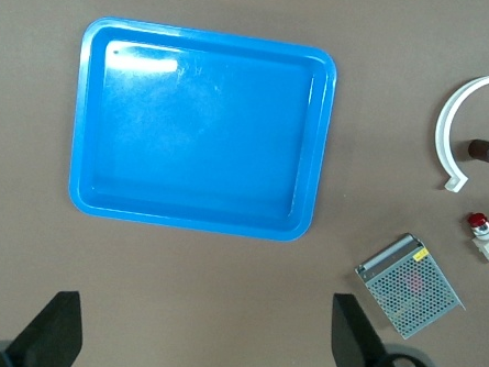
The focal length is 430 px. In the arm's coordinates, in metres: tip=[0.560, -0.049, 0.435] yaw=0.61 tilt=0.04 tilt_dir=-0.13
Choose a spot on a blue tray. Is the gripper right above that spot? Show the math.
Blue tray: at (201, 125)
Where the gripper would land: (215, 162)
Gap right in the picture ≈ -0.019 m
Gap up in the picture ≈ 0.053 m
Picture right, in the arm's axes = (cos(yaw), sin(yaw)) = (cos(0.61), sin(0.61)) = (0.820, 0.573)
Picture up, in the arm's axes = (-sin(yaw), cos(yaw)) = (-0.573, 0.820)
Move = gap right × picture right + gap up × picture up = -0.019 × (0.820, 0.573) + 0.053 × (-0.573, 0.820) = (-0.046, 0.033) m
Target = tip + move = (0.560, -0.049) + (-0.046, 0.033) = (0.514, -0.016) m
Length of the move = √((-0.046)² + 0.033²) = 0.057 m
Lined up (within 0.02 m)? 0.057 ≥ 0.02, so no
